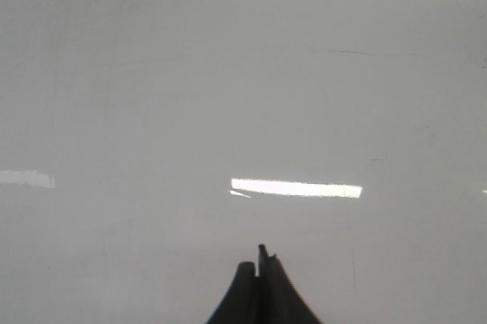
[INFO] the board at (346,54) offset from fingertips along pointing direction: 27.0 centimetres
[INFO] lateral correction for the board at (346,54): Right
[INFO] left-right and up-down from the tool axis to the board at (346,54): Right 8.1 centimetres and up 5.6 centimetres
